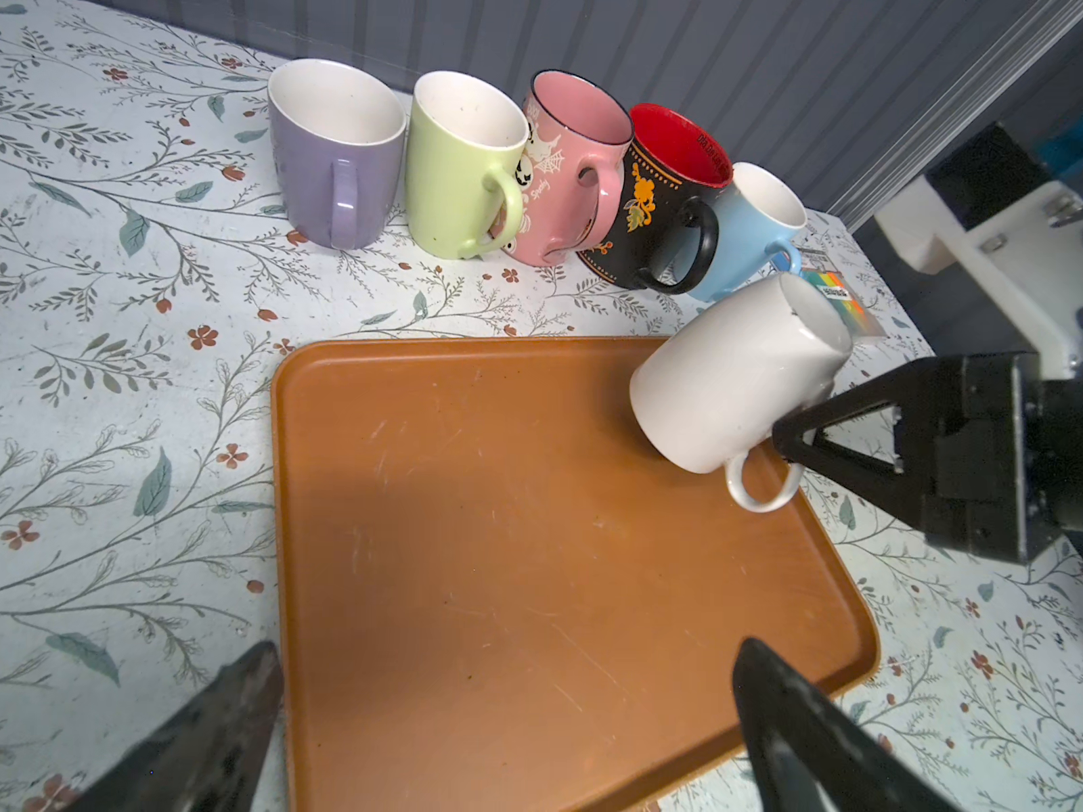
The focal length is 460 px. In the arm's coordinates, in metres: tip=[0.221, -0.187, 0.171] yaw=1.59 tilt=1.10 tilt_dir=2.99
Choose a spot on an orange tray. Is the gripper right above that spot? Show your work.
Orange tray: at (489, 562)
Spot straight below the gripper: (399, 713)
Gap right in the image: about 0.043 m
Gap up in the image: about 0.070 m
Image right, in the arm's axes = (cos(yaw), sin(yaw)) = (cos(1.59), sin(1.59)) = (-0.019, 1.000)
Image up, in the arm's axes = (-sin(yaw), cos(yaw)) = (-1.000, -0.019)
Move = gap right * image right + gap up * image up = 0.043 * (-0.019, 1.000) + 0.070 * (-1.000, -0.019) = (-0.071, 0.042) m
Goal = tip + move = (0.221, -0.187) + (-0.071, 0.042) = (0.150, -0.145) m
Distance to move = sqrt((-0.071)^2 + 0.042^2) = 0.082 m
Lined up (within 0.02 m)? 0.082 >= 0.02, so no
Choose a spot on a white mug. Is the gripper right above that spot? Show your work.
White mug: at (722, 380)
Spot straight below the gripper: (399, 713)
Gap right in the image: about 0.145 m
Gap up in the image: about 0.142 m
Image right, in the arm's axes = (cos(yaw), sin(yaw)) = (cos(1.59), sin(1.59)) = (-0.019, 1.000)
Image up, in the arm's axes = (-sin(yaw), cos(yaw)) = (-1.000, -0.019)
Move = gap right * image right + gap up * image up = 0.145 * (-0.019, 1.000) + 0.142 * (-1.000, -0.019) = (-0.145, 0.142) m
Goal = tip + move = (0.221, -0.187) + (-0.145, 0.142) = (0.076, -0.045) m
Distance to move = sqrt((-0.145)^2 + 0.142^2) = 0.203 m
Lined up (within 0.02 m)? 0.203 >= 0.02, so no
